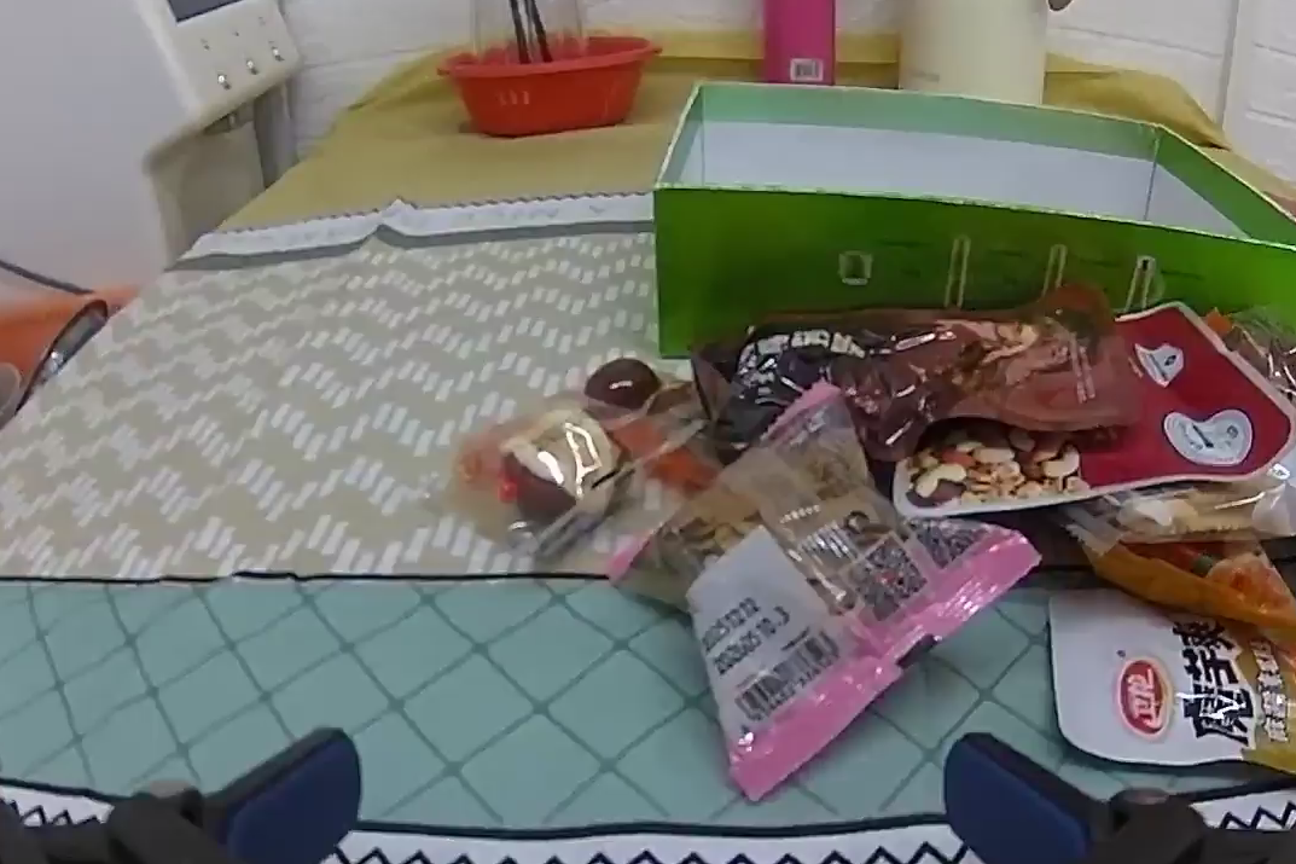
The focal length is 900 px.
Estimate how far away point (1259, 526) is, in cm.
20.1
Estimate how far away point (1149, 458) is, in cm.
21.5
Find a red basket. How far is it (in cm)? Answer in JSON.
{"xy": [509, 96], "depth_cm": 62.8}
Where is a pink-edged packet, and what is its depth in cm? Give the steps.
Pixel: (824, 592)
Edge pixels: (730, 487), (897, 681)
Size in the image = √((897 − 730)² + (681 − 487)²) = 256 px
True size ≈ 5.9 cm
Distance from the camera = focal length × true size / size in the image = 900 × 5.9 / 256 = 20.7 cm
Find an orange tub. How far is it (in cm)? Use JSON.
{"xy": [25, 330], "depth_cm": 62.1}
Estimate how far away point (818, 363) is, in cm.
27.5
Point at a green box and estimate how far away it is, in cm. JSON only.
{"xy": [790, 199], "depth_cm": 30.1}
